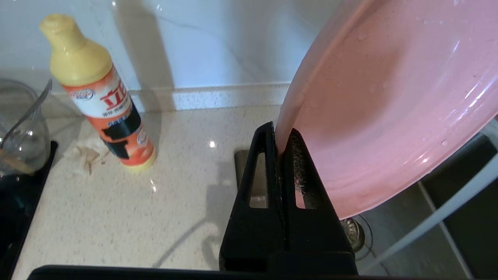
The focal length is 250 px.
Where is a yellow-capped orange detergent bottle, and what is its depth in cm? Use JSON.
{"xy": [97, 89], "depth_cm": 27.8}
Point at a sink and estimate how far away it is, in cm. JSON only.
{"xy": [451, 233], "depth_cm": 55.8}
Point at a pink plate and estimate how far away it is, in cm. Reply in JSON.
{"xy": [389, 101], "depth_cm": 17.6}
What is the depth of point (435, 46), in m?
0.157
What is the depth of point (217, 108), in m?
0.494
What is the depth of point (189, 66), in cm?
44.2
